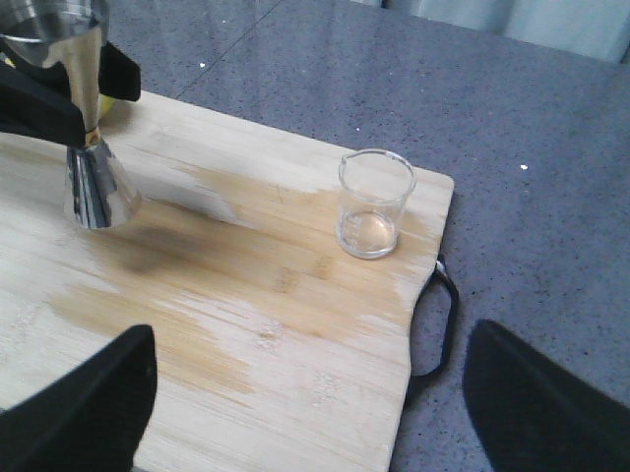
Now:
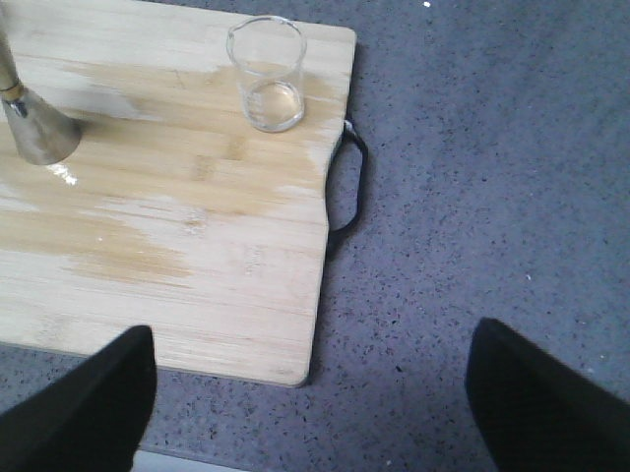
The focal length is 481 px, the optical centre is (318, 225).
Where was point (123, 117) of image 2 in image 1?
[220, 219]
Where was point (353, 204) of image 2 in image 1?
[438, 350]
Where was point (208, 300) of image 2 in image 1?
[267, 427]
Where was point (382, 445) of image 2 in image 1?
out of view
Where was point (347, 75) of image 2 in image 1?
[443, 217]
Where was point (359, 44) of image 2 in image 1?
[455, 192]
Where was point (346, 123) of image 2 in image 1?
[437, 263]
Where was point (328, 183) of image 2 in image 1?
[413, 321]
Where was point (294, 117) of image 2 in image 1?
[385, 248]
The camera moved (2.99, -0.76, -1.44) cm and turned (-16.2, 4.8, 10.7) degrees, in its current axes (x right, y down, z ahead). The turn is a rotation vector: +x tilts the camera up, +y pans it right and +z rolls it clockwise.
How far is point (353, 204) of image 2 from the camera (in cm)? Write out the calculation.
In image 1: (438, 350)
Lens distortion: small
Corrected for the turn = (438, 350) rotated by (16.2, -4.8, -10.7) degrees = (401, 192)
Parallax in x = 401 - 353 = 48 px
Pixels from centre = 401 - 318 = 83 px
Depth = (focal length * move right - pixels from centre * move ahead) / parallax = (481 * 2.99 - 83 * (-1.44)) / 48 = (1438.19 - (-119.52)) / 48 = 1557.71 / 48 = 32.5 cm
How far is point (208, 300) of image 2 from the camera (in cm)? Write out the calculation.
In image 1: (267, 427)
Lens distortion: small
Corrected for the turn = (267, 427) rotated by (16.2, -4.8, -10.7) degrees = (255, 291)
Parallax in x = 255 - 208 = 47 px
Pixels from centre = 255 - 318 = -63 px
Depth = (focal length * move right - pixels from centre * move ahead) / parallax = (481 * 2.99 - (-63) * (-1.44)) / 47 = (1438.19 - 90.72) / 47 = 1347.47 / 47 = 28.7 cm
